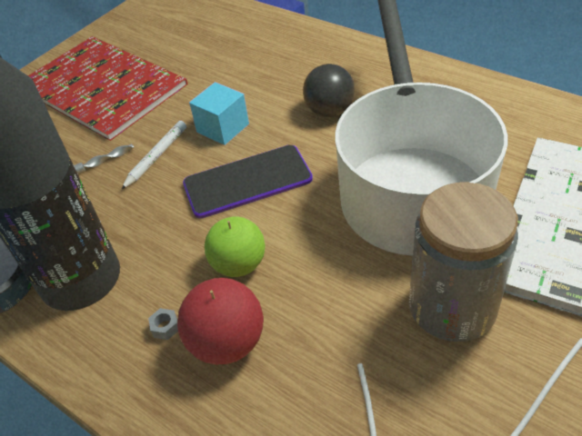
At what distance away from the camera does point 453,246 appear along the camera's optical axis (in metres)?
0.487

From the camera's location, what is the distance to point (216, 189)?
28.82 inches

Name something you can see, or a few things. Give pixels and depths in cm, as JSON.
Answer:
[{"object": "pot", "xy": [410, 147], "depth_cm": 75.4}, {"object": "marker", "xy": [155, 153], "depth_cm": 78.0}, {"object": "ball", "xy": [328, 90], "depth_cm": 76.4}, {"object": "book", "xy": [105, 86], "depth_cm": 88.8}]

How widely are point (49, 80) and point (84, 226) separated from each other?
413 mm

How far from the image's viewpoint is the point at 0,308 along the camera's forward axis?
64.0 cm

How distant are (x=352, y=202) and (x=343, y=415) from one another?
215 mm

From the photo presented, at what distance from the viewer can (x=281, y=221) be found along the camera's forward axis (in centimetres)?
70.1

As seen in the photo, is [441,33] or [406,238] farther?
[441,33]

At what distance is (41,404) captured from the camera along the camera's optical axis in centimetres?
152.1

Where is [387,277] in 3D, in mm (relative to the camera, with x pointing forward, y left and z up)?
(636, -98, -60)

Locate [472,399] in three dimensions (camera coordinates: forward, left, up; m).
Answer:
(0.542, -0.156, -0.156)

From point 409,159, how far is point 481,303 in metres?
0.255

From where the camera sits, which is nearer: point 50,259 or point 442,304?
point 442,304

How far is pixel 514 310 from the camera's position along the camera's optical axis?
23.51 inches

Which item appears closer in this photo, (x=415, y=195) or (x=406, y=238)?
(x=415, y=195)

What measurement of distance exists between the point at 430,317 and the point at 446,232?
0.337 feet

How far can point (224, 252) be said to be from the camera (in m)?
0.615

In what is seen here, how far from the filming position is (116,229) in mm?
715
